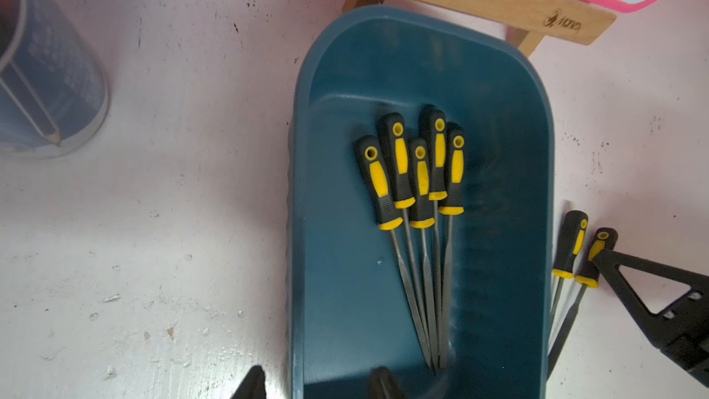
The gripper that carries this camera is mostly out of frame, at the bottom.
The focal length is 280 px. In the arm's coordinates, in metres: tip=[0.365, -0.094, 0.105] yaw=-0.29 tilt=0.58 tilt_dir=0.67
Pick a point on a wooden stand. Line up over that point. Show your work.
Wooden stand: pixel (536, 11)
Going straight down, the gripper lands at: (266, 308)
Offset right in the picture: about 0.163 m
Offset up in the picture: about 0.176 m
Picture right, in the arm's axes = (cos(yaw), sin(yaw)) = (cos(-0.29), sin(-0.29)) = (0.958, -0.286)
Picture up, in the arm's axes = (-sin(yaw), cos(yaw)) = (0.286, 0.958)
Move = offset right * picture right + offset up * picture up = 0.163 * (0.958, -0.286) + 0.176 * (0.286, 0.958) = (0.206, 0.122) m
Goal = tip + move = (0.365, -0.094) + (0.206, 0.122) = (0.571, 0.028) m
Length of the move = sqrt(0.206^2 + 0.122^2) = 0.239 m
Already lined up (within 0.02 m)? 0.239 >= 0.02, so no
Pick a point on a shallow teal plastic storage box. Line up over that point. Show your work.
Shallow teal plastic storage box: pixel (387, 61)
Going straight down, the gripper lands at: (266, 308)
Offset right in the picture: about 0.066 m
Offset up in the picture: about 0.140 m
Picture right, in the arm's axes = (cos(yaw), sin(yaw)) = (cos(-0.29), sin(-0.29)) = (0.958, -0.286)
Picture up, in the arm's axes = (-sin(yaw), cos(yaw)) = (0.286, 0.958)
Move = offset right * picture right + offset up * picture up = 0.066 * (0.958, -0.286) + 0.140 * (0.286, 0.958) = (0.103, 0.115) m
Goal = tip + move = (0.365, -0.094) + (0.103, 0.115) = (0.468, 0.021) m
Length of the move = sqrt(0.103^2 + 0.115^2) = 0.154 m
Already lined up (within 0.02 m)? 0.154 >= 0.02, so no
